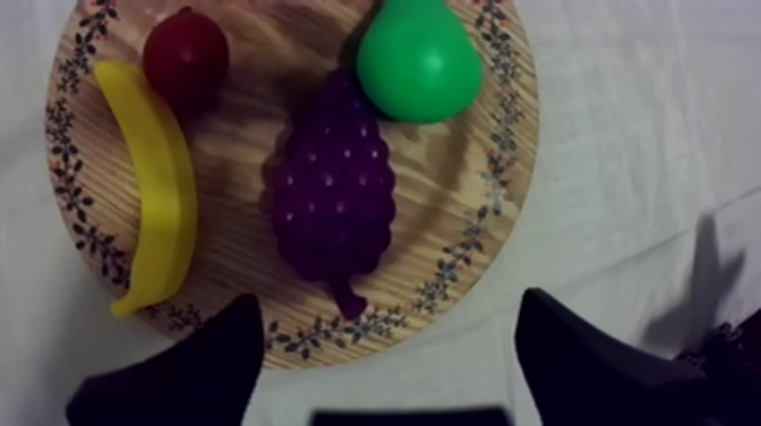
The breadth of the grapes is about 6.3 centimetres.
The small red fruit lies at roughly 19.7 centimetres from the camera.
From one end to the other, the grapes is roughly 12.6 centimetres.
